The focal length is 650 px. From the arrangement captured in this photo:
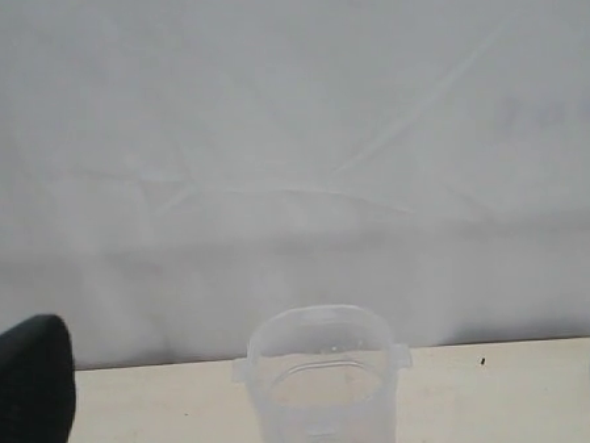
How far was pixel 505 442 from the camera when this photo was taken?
1.603 ft

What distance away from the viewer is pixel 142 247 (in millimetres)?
551

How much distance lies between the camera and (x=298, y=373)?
38.2 centimetres

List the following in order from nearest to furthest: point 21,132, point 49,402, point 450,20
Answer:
point 49,402 < point 450,20 < point 21,132

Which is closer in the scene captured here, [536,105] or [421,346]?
[536,105]

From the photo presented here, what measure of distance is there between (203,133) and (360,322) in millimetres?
206

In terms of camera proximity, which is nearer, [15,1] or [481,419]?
[15,1]

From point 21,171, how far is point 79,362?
20.4cm

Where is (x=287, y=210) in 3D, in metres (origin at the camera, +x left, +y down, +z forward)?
(0.006, -0.009, 0.524)

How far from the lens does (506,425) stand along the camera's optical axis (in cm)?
50.3

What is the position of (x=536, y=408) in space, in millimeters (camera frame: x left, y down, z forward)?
(-189, 146, 512)

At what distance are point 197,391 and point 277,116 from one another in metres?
0.26

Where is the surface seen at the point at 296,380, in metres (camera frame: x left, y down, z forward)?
(-0.001, 0.093, 0.382)

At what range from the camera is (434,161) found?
0.49 m

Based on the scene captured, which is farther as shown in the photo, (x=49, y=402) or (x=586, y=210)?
(x=586, y=210)

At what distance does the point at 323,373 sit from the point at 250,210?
0.581ft

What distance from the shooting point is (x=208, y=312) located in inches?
23.06

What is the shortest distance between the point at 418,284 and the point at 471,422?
0.12 meters

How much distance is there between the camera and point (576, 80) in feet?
1.49

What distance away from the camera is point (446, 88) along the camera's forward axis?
46.2cm

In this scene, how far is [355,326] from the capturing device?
36.8 centimetres

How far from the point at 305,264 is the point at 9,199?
24.7 centimetres

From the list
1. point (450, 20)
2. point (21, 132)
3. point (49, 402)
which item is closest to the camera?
point (49, 402)
